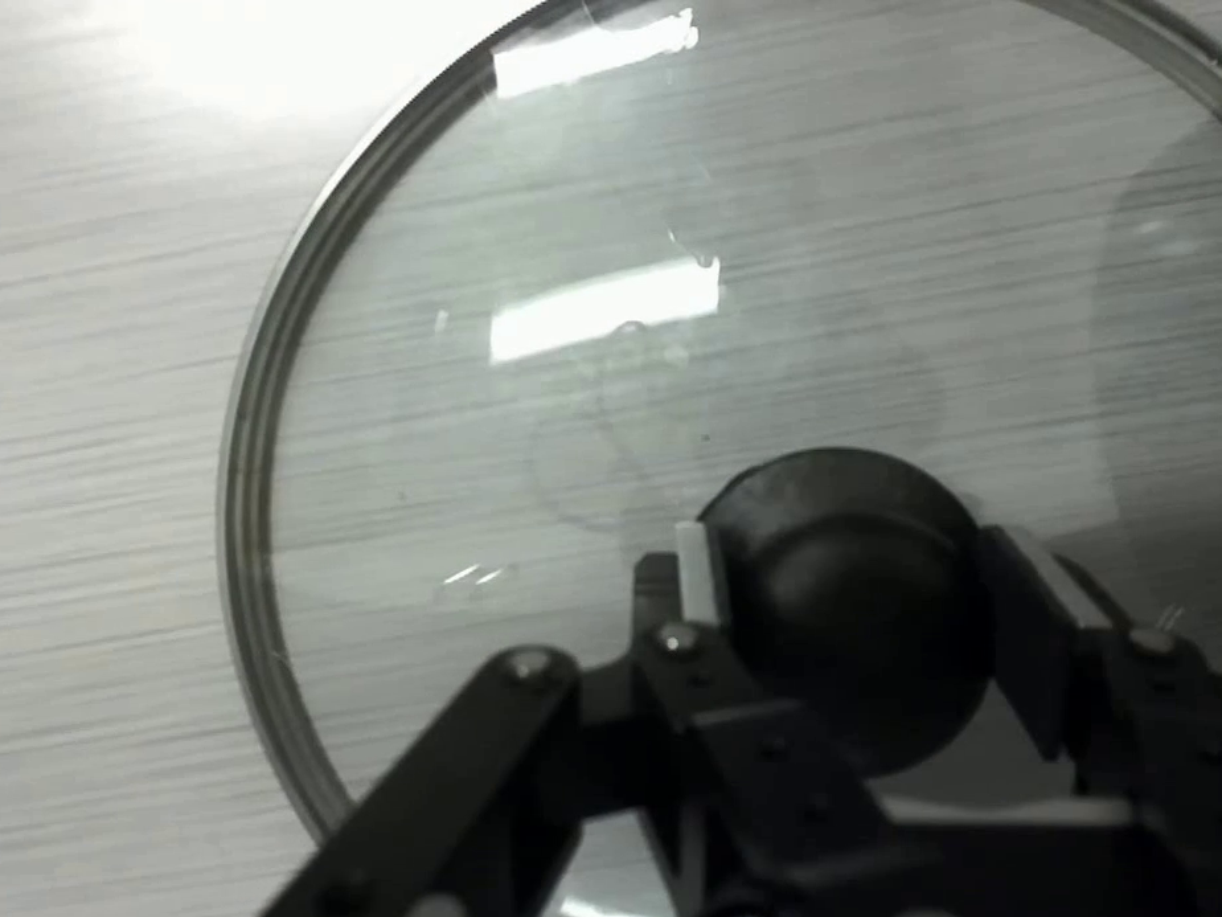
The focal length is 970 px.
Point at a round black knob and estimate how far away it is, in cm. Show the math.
Position in the image: (845, 630)
Edges: (821, 449), (897, 770)
Apparent size = √((897 − 821)² + (770 − 449)²) = 330 px
Real size ≈ 5.6 cm
Distance from the camera = focal length × real size / apparent size = 970 × 5.6 / 330 = 16.5 cm
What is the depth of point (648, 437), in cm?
20.7
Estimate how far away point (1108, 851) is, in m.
0.093
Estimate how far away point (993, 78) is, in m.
0.190
